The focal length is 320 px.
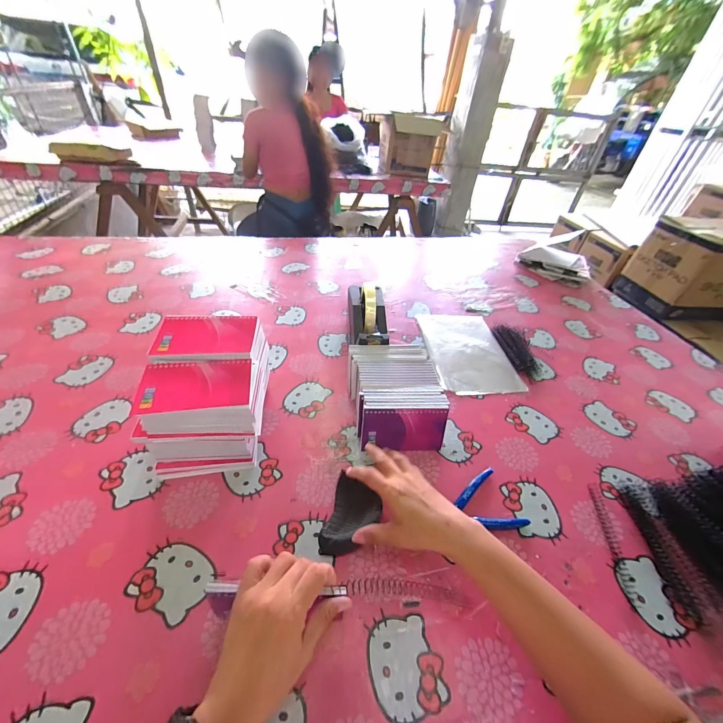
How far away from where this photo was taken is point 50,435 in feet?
1.569

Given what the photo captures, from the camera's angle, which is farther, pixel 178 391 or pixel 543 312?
pixel 543 312

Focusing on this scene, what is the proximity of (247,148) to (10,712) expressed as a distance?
1703 millimetres

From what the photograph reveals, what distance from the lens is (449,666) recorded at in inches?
12.89

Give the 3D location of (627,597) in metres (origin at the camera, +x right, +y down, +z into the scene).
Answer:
(0.320, 0.285, 0.383)

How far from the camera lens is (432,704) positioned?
1.005ft

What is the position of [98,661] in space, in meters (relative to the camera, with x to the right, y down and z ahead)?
(-0.257, 0.293, 0.309)

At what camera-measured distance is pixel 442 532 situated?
323 mm

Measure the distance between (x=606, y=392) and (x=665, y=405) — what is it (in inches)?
4.73

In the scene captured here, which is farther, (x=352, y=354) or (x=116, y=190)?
(x=116, y=190)

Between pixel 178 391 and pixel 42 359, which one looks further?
pixel 42 359

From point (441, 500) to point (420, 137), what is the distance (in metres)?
2.074

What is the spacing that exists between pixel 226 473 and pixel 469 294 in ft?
2.487

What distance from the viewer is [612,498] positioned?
0.468 m

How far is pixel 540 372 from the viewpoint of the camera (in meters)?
0.660

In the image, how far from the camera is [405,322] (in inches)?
30.52

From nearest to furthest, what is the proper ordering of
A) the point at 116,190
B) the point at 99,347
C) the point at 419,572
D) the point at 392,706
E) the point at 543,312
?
the point at 392,706 < the point at 419,572 < the point at 99,347 < the point at 543,312 < the point at 116,190

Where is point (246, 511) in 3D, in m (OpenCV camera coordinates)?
(-0.152, 0.199, 0.420)

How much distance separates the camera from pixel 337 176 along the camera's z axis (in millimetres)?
1745

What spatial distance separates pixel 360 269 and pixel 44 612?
90.3cm

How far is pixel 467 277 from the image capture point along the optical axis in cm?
100.5

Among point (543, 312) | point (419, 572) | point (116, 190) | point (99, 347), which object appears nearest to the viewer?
point (419, 572)

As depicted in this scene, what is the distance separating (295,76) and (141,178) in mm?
985
